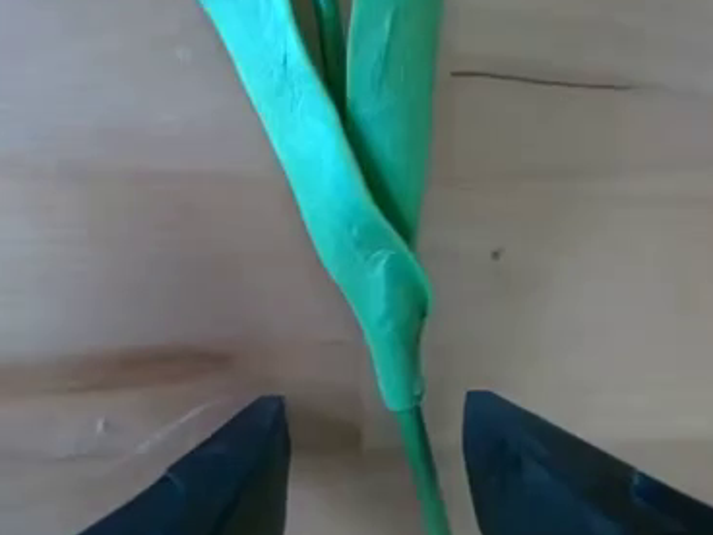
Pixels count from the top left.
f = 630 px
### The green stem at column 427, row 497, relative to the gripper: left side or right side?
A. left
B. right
B. right

